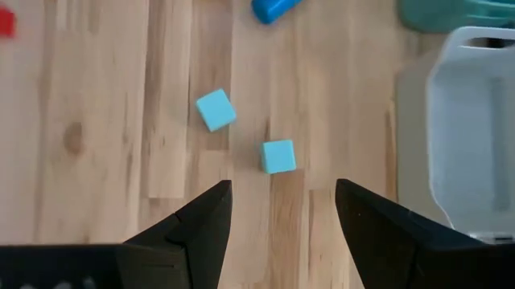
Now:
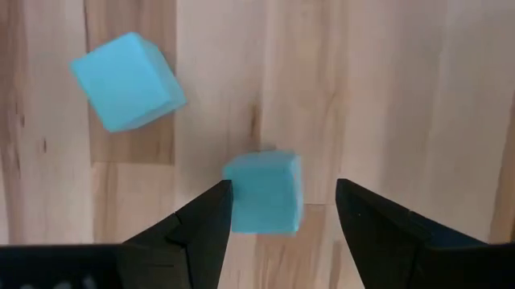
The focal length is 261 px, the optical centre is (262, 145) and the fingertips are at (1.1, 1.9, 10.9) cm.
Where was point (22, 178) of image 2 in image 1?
[150, 159]
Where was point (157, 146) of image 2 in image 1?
[220, 141]
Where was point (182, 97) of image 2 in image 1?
[235, 116]
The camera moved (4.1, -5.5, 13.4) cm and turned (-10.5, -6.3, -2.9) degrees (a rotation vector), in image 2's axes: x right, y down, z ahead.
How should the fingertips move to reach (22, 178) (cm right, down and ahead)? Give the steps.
Same point in image 1: (150, 159)
Lens distortion: small
With the camera's turn undone = (150, 159) rotated by (10.5, 6.3, 2.9) degrees = (182, 107)
Disparity in x = 182 - 22 = 160 px
Pixels from centre = 182 - 262 = -80 px
Depth = (focal length * move right - pixels from centre * move ahead) / disparity = (261 * 4.1 - (-80) * 13.4) / 160 = (1070.1 - (-1072)) / 160 = 2142.1 / 160 = 13.4 cm
Right of the camera ≈ -12.5 cm
Down from the camera ≈ 1.7 cm
From the fingertips = (right, down, depth) - fingertips = (-12.5, 1.7, 13.4) - (1.1, 1.9, 10.9) = (-13.6, -0.2, 2.5) cm
If I closed now, would that point be between the fingertips? no
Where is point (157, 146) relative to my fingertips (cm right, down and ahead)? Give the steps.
Same point in image 1: (220, 141)
Lens distortion: small
With the camera's turn undone = (220, 141) rotated by (10.5, 6.3, 2.9) degrees = (250, 91)
Disparity in x = 250 - 157 = 93 px
Pixels from centre = 250 - 262 = -12 px
Depth = (focal length * move right - pixels from centre * move ahead) / disparity = (261 * 4.1 - (-12) * 13.4) / 93 = (1070.1 - (-160.8)) / 93 = 1230.9 / 93 = 13.2 cm
Right of the camera = (x - centre x) * depth / focal length = (157 - 262) * 13.2 / 261 = -5.3 cm
Down from the camera = (y - centre y) * depth / focal length = (146 - 145) * 13.2 / 261 = 0.1 cm
From the fingertips = (right, down, depth) - fingertips = (-5.3, 0.1, 13.2) - (1.1, 1.9, 10.9) = (-6.4, -1.8, 2.3) cm
If I closed now, would that point be between the fingertips? no
